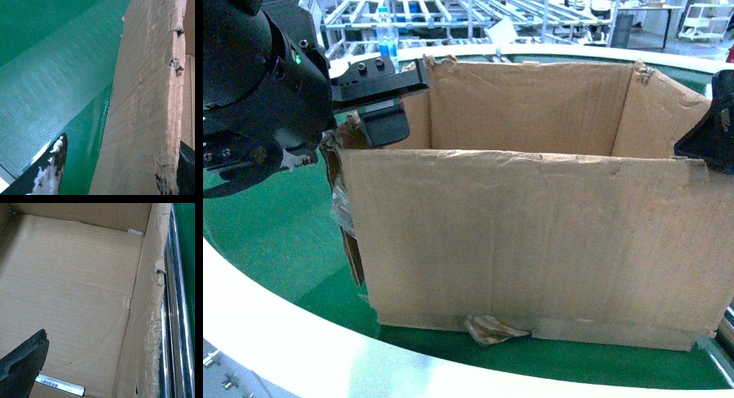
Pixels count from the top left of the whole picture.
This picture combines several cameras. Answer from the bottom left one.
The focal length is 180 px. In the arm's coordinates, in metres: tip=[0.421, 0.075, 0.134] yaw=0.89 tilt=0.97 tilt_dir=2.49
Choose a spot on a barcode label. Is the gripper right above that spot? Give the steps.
Barcode label: pixel (60, 385)
Going straight down, the gripper lands at: (116, 363)
Error right in the image ≈ -0.079 m
Error up in the image ≈ -0.031 m
Image right, in the arm's axes = (cos(yaw), sin(yaw)) = (cos(0.89), sin(0.89)) = (0.629, 0.777)
Image up, in the arm's axes = (-sin(yaw), cos(yaw)) = (-0.777, 0.629)
Move = error right · image right + error up · image up = -0.079 · (0.629, 0.777) + (-0.031) · (-0.777, 0.629) = (-0.026, -0.081) m
Target = tip + move = (0.421, 0.075) + (-0.026, -0.081) = (0.395, -0.006) m
Length of the move = √((-0.026)² + (-0.081)²) = 0.085 m
Lined up (within 0.02 m)? 0.085 ≥ 0.02, so no
